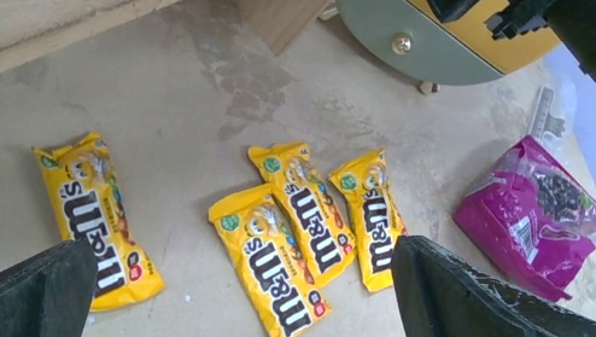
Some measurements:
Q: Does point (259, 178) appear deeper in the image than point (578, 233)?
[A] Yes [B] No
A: [B] No
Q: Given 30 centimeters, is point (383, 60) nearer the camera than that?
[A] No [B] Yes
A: [A] No
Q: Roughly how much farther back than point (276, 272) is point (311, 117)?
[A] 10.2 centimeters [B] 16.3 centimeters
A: [A] 10.2 centimeters
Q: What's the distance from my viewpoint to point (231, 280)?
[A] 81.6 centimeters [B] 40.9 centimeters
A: [B] 40.9 centimeters
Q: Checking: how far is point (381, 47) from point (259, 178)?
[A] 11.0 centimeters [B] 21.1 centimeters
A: [B] 21.1 centimeters
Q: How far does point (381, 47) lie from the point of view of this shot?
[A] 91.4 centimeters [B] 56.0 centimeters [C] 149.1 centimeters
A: [B] 56.0 centimeters
